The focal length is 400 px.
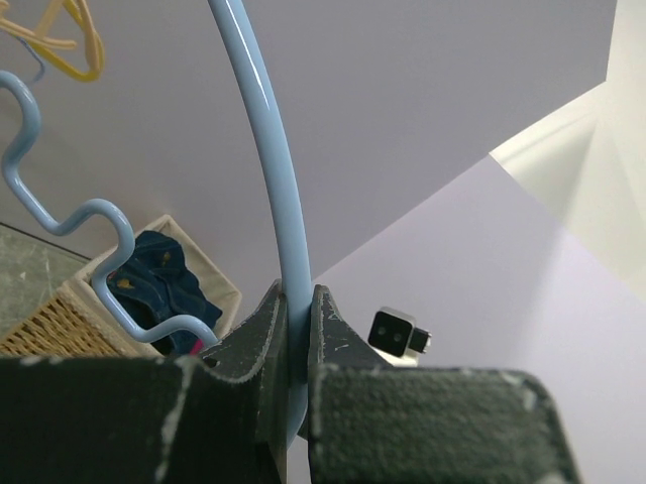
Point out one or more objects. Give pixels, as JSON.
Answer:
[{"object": "hanger", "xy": [264, 151]}]

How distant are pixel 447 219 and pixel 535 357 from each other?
401mm

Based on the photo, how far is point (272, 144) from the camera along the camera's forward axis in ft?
0.35

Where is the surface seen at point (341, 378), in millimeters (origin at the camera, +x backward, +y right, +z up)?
(-34, 2, -12)

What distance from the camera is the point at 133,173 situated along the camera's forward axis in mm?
746

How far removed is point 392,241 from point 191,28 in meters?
0.72

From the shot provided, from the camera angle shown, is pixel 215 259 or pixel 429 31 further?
pixel 215 259

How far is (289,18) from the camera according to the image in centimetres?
64.3

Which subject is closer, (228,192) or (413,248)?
(228,192)

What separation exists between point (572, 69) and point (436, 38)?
42.9 cm

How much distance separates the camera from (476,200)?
105.2 cm

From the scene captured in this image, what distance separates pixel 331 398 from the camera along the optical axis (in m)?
0.03

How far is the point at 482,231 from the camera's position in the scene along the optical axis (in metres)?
1.01

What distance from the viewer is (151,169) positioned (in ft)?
2.47

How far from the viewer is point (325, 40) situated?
2.265ft

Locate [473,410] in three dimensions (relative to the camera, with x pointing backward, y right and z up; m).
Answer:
(-0.033, 0.013, -0.014)

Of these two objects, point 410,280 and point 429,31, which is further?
point 410,280

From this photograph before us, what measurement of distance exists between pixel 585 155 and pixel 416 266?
20.83 inches
